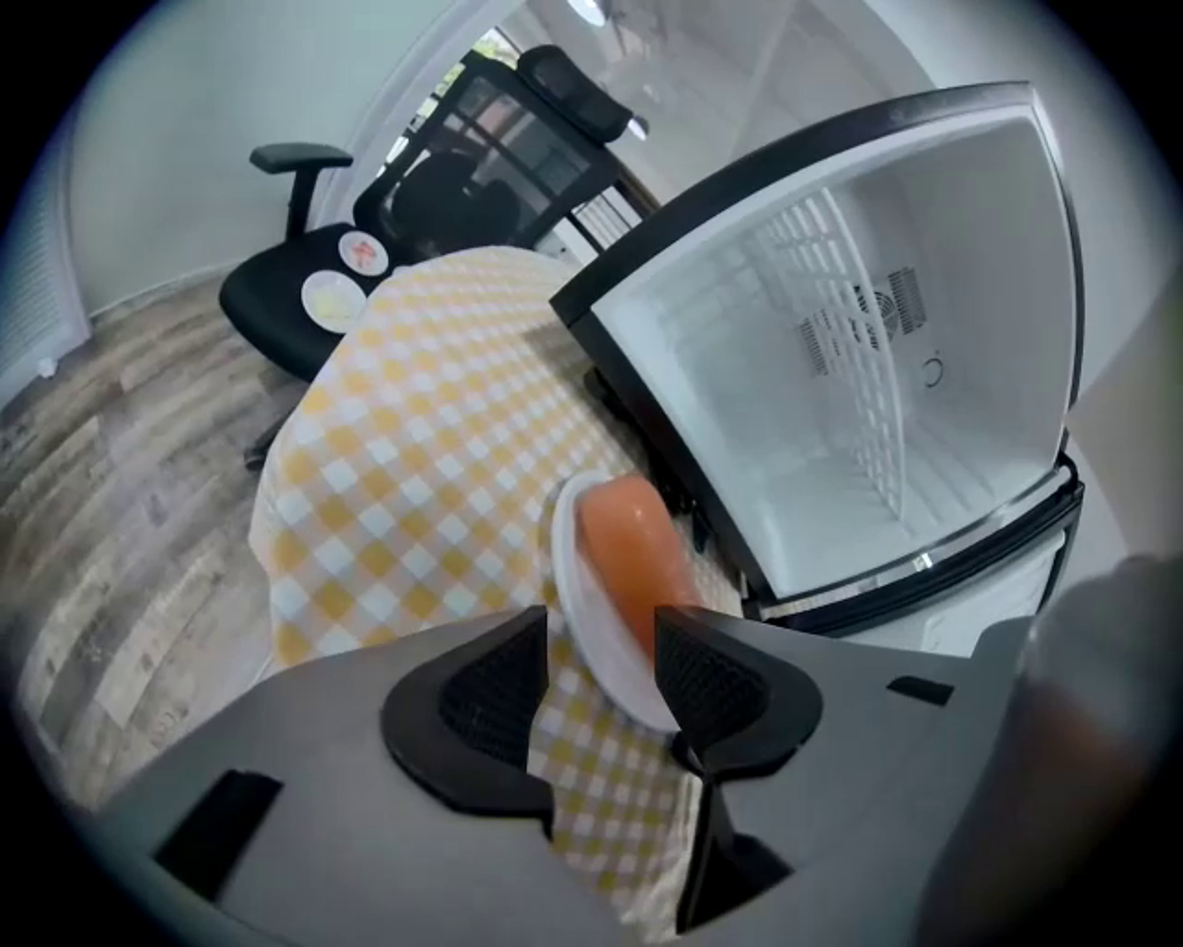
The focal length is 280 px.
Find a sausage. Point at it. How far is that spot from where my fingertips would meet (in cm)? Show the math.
Where the fingertips would meet: at (616, 600), depth ≈ 11.0 cm
Sausage: at (638, 553), depth ≈ 13.0 cm
Ahead = object depth − fingertip depth = 13.0 − 11.0 = 2.0 cm
Right of the fingertips ≈ 1.2 cm
Down from the fingertips ≈ -1.4 cm
Distance = √(ahead² + right² + down²) = √(2.0² + 1.2² + (-1.4)²) = 2.7 cm
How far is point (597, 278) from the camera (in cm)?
14.9
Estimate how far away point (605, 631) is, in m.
0.134
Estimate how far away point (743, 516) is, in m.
0.247
